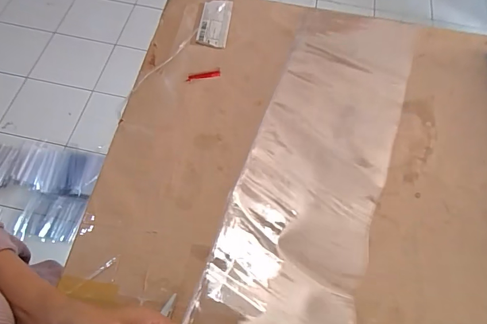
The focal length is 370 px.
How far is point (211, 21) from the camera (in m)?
0.504
